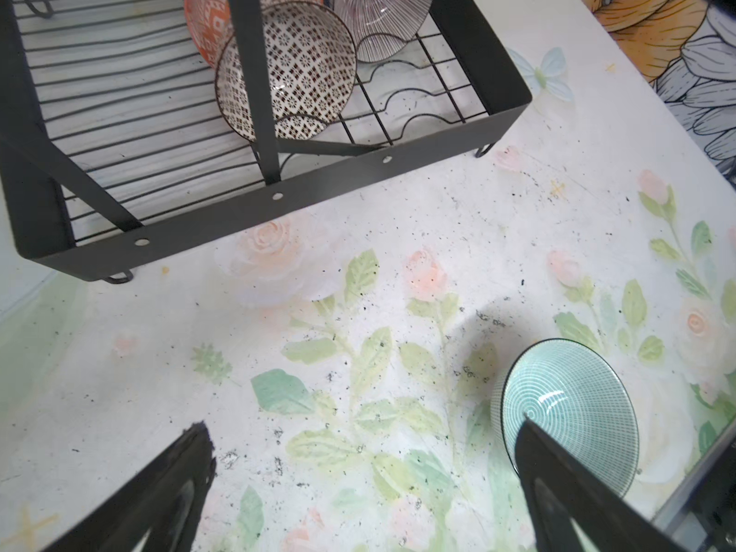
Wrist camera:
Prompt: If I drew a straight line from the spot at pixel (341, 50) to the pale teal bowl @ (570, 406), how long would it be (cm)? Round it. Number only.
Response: 35

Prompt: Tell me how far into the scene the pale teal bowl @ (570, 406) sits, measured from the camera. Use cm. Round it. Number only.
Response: 27

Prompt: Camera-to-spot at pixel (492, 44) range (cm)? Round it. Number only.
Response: 30

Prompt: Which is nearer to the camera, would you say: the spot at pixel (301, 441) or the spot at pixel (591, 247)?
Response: spot at pixel (301, 441)

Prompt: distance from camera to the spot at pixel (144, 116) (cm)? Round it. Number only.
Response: 27

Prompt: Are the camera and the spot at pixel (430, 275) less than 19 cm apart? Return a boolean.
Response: False

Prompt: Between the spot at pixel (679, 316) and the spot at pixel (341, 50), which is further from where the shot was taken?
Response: spot at pixel (679, 316)

